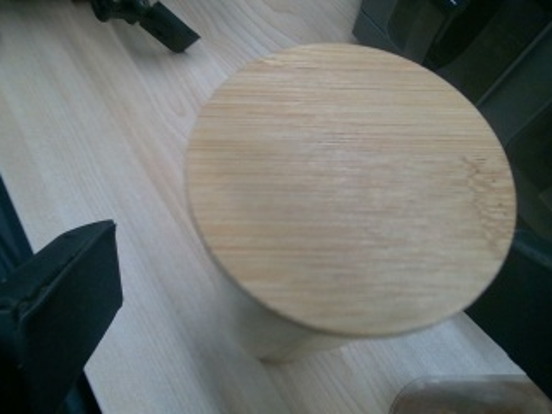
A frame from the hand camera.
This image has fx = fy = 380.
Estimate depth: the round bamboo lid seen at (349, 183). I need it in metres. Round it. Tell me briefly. 0.08 m, roughly.
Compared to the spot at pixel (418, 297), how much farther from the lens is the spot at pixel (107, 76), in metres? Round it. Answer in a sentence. My estimate is 0.21 m.
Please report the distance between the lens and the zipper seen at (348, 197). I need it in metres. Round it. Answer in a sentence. I don't see any zipper in this image.
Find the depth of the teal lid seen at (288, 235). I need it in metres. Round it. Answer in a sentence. I'd need a view that shows the teal lid, and this one doesn't.
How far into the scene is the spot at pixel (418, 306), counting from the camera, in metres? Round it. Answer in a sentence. Its depth is about 0.07 m.
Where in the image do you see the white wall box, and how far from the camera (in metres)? This photo doesn't show any white wall box.
